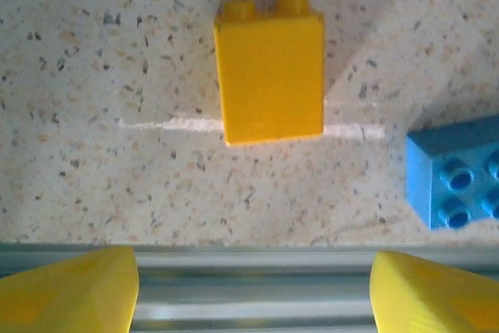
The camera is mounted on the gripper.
Input: Which side of centre would the blue brick at [497, 164] appear on in a copy of this photo wrongly mirrored left-to-right once, left or right?
[1] left
[2] right
Output: 1
Input: If the blue brick at [497, 164] were exchanged with the yellow brick at [269, 69], would the blue brick at [497, 164] have to travel leftward in the camera's view?
[1] yes
[2] no
Output: 1
Input: After turning the picture upside down, would the yellow brick at [269, 69] end up nearer the top edge than the blue brick at [497, 164]?
[1] yes
[2] no
Output: 2
Input: Sweeping upward from the bottom border of the picture, would the yellow brick at [269, 69] be reached after the blue brick at [497, 164]?
[1] yes
[2] no
Output: 1
